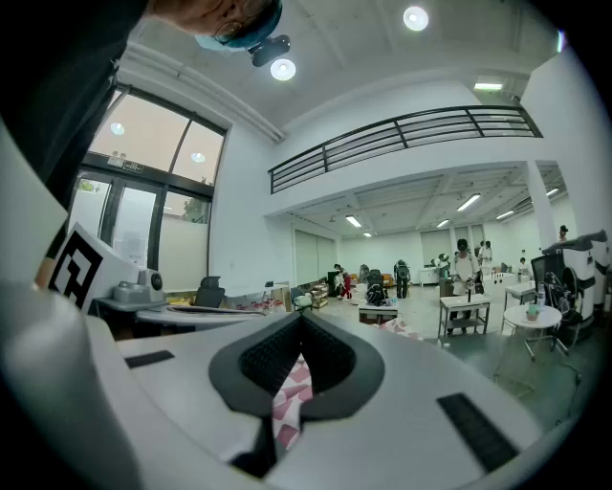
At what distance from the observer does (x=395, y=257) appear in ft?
19.48

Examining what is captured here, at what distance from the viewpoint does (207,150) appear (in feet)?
8.28

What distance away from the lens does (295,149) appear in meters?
3.35

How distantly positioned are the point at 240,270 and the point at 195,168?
228.4 centimetres

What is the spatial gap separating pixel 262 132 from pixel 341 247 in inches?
236.65

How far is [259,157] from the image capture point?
3.43 metres

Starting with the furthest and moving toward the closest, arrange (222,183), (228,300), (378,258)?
(378,258) > (222,183) > (228,300)

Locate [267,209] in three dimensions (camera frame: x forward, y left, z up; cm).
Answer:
(334.1, 88.2, 77.2)

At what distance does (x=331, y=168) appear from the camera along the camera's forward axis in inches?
106.21

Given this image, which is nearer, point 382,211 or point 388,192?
point 388,192

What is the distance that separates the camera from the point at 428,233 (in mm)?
5316

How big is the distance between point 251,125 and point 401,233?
7.06 meters

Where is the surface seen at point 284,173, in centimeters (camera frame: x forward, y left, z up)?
(341.8, 49.6, 170.5)

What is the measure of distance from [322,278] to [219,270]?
428.8cm

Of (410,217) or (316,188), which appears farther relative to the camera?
(410,217)

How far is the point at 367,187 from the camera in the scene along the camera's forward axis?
2217 millimetres

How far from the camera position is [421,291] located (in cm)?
459.8

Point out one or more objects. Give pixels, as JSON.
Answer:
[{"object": "checked fabric", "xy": [292, 393]}]
